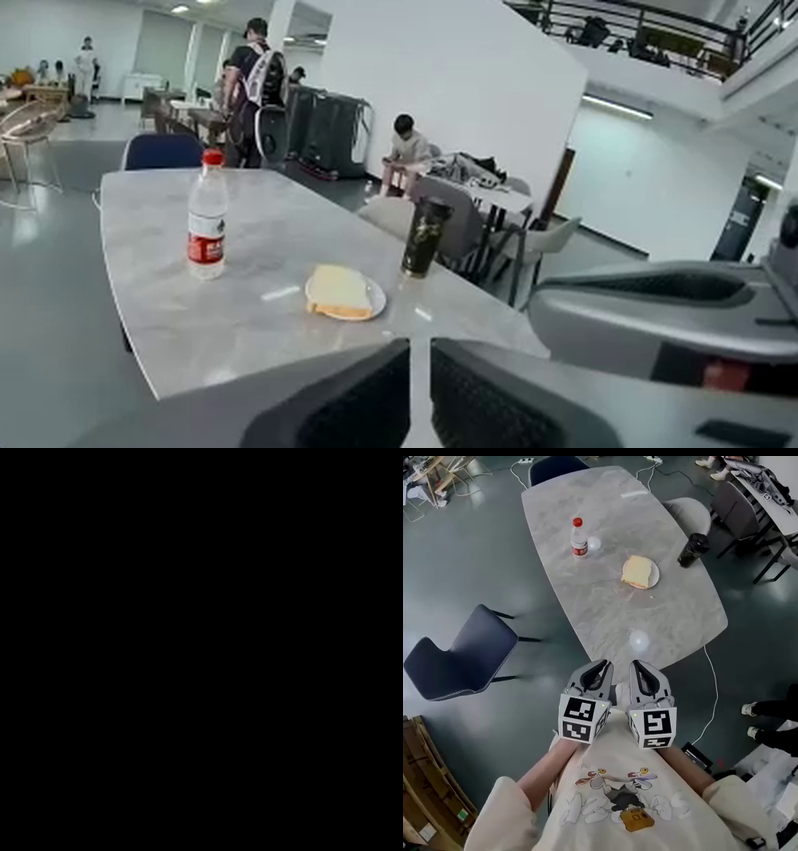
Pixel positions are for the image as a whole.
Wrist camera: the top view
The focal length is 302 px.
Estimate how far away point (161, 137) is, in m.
0.897
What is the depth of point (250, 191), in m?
0.884
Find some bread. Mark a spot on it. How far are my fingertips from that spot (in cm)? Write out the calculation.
Where the fingertips would meet: at (437, 328), depth ~ 11.0 cm
Bread: at (338, 294), depth ~ 52.6 cm
Ahead = object depth - fingertip depth = 52.6 - 11.0 = 41.6 cm
Right of the fingertips ~ -14.8 cm
Down from the fingertips ~ 13.8 cm
Distance = sqrt(ahead**2 + right**2 + down**2) = sqrt(41.6**2 + (-14.8)**2 + 13.8**2) = 46.3 cm
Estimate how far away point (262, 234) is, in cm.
67.5
